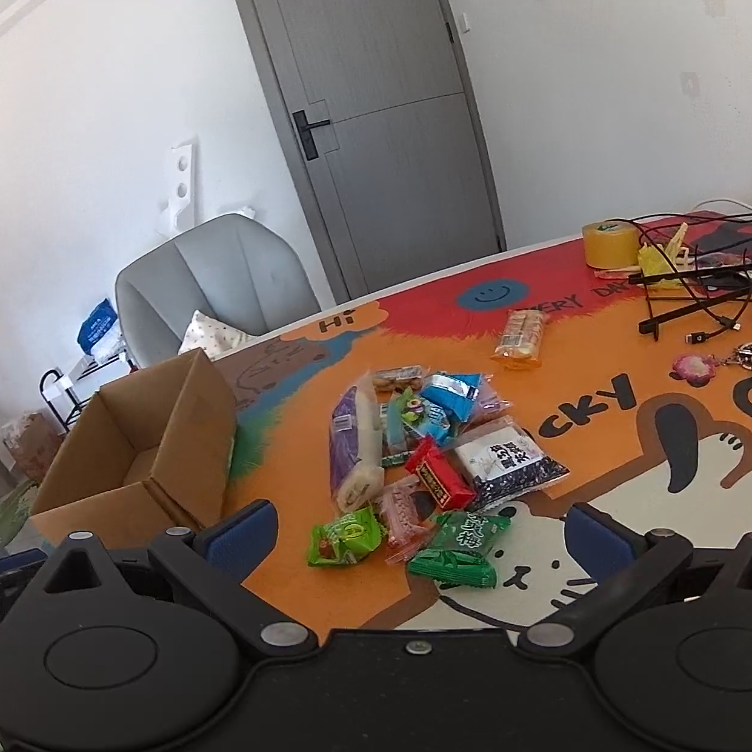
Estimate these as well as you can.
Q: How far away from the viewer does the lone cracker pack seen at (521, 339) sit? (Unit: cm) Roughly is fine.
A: Looks like 43 cm.
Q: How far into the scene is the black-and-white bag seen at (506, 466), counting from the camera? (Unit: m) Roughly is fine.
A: The black-and-white bag seen at (506, 466) sits about 0.30 m away.
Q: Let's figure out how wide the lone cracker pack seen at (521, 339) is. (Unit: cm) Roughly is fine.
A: About 4 cm, judging by the image.
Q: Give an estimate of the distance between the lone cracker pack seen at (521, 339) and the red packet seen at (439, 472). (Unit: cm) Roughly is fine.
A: The distance is about 18 cm.
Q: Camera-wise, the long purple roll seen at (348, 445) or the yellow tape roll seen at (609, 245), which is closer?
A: It's the long purple roll.
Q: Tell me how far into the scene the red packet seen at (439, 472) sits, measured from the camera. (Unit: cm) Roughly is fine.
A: It's 32 cm away.
